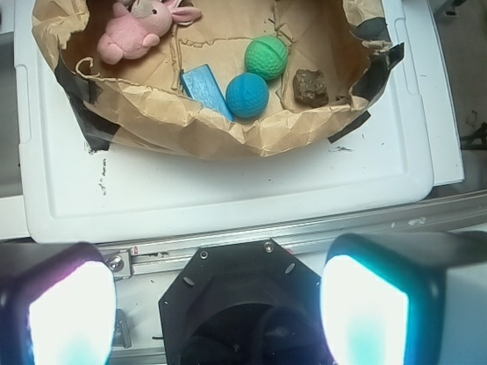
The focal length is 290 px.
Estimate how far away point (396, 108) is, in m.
0.303
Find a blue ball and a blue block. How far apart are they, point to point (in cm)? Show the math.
Blue ball: at (248, 96), depth ≈ 26.8 cm
Blue block: at (206, 91), depth ≈ 28.2 cm
Difference across the image ≈ 4.0 cm
Depth difference = 28.2 - 26.8 = 1.4 cm
Distance = √(difference across the image² + depth difference²) = √(4.0² + 1.4²) = 4.2 cm
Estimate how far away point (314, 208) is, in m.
0.298
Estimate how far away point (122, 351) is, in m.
0.296
